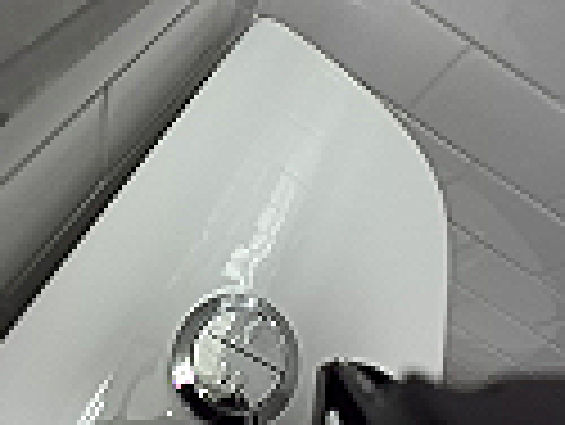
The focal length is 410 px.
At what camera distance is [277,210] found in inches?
9.29

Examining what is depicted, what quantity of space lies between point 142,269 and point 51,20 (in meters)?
0.112

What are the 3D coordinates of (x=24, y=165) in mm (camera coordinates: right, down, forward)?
(-94, -17, 145)

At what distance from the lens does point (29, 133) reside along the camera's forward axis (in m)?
0.137

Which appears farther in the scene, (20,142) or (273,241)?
(273,241)

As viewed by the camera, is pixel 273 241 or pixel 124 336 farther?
pixel 273 241

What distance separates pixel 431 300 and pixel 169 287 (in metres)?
0.155

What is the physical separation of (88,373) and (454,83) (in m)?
0.326

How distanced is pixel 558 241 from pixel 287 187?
306mm

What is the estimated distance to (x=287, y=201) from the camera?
24.1 centimetres

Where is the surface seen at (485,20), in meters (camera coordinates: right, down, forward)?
(0.145, -0.137, 0.293)

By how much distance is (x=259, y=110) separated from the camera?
26.2cm

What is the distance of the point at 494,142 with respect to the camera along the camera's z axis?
35.2cm

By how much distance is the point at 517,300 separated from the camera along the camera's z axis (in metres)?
0.478

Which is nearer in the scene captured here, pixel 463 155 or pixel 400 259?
pixel 400 259

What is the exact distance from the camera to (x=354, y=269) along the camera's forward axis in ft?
0.777

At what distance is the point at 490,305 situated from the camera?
1.654 feet
